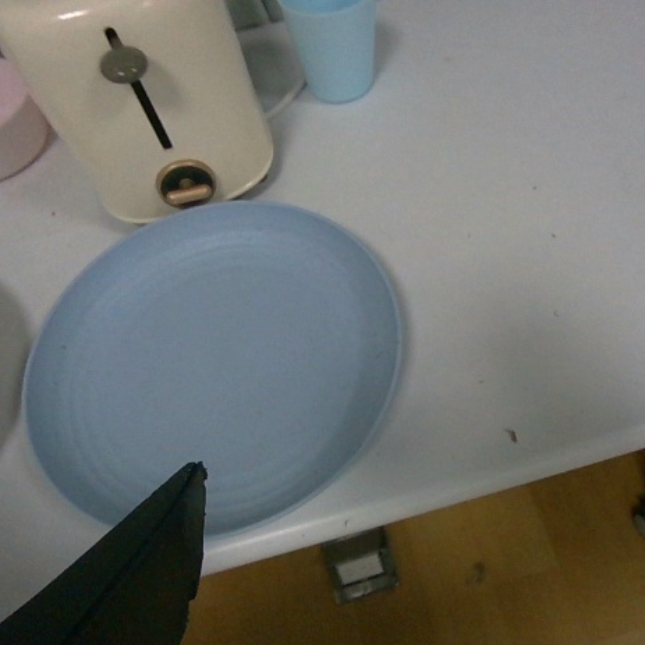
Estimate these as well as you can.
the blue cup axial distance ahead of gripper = 16 inches
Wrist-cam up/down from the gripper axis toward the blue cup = up
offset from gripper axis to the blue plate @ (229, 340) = left by 4 inches / down by 4 inches
